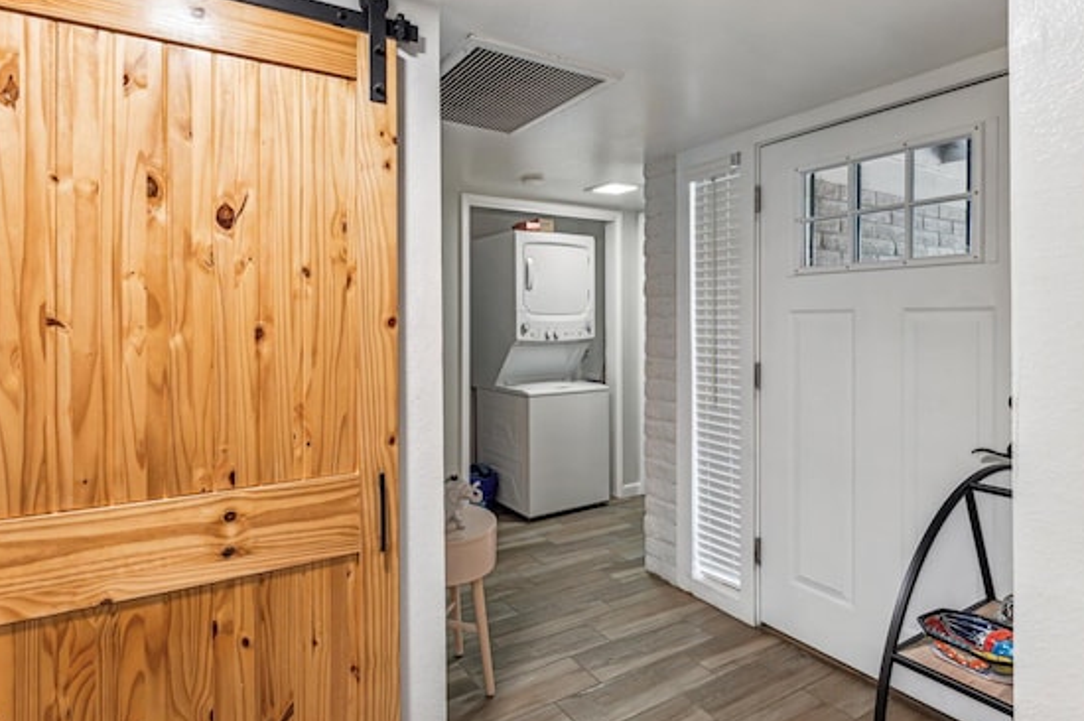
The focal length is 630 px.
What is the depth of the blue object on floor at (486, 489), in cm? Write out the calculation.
Edges: (486, 464), (486, 508)
Real size: about 30.6 cm
Size in pixels = 508 - 464 = 44 px
Depth = focal length * real size / size in pixels = 630 * 30.6 / 44 = 438.1 cm
